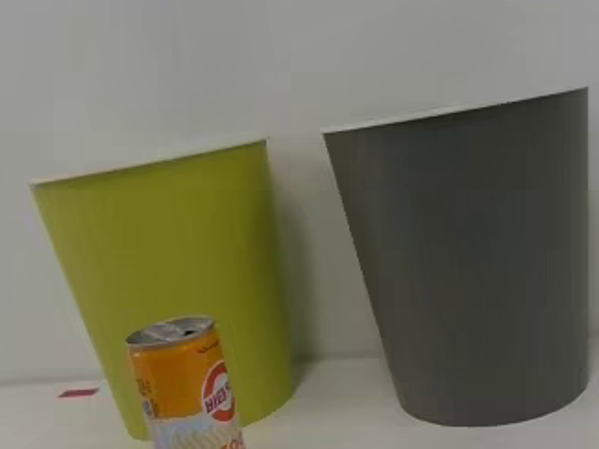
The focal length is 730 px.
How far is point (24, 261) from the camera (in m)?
0.781
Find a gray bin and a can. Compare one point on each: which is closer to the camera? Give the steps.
Gray bin: pixel (476, 257), depth ≈ 48.9 cm
Can: pixel (189, 405), depth ≈ 41.1 cm
Comparison: 41.1 < 48.9
Answer: can
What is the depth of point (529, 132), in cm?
46.2
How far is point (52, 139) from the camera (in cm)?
72.5
